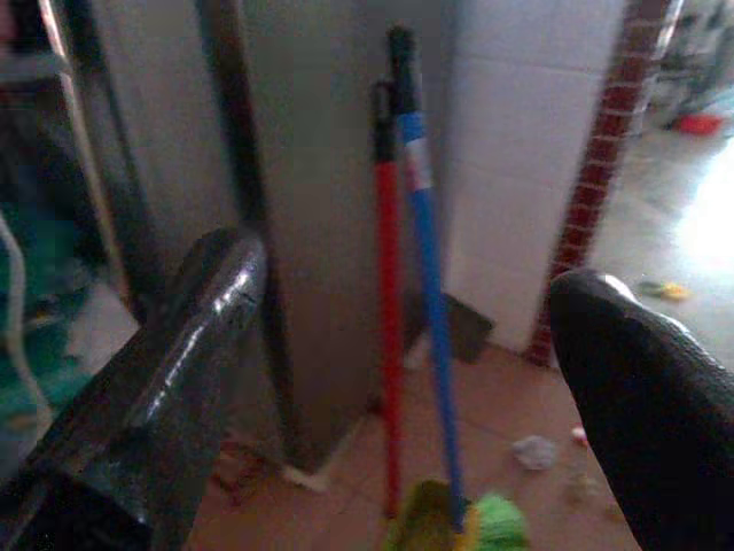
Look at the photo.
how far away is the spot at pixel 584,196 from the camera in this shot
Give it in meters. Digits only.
0.924
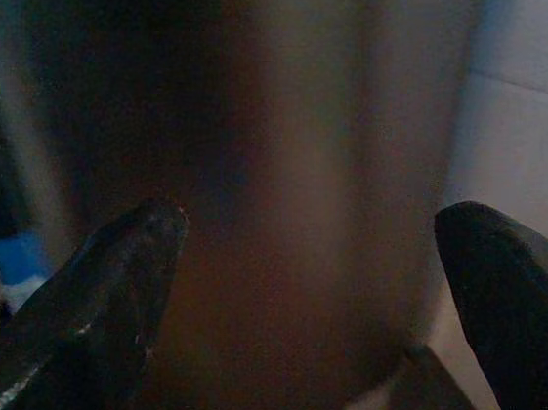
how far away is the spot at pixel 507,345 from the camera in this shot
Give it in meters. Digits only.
0.071
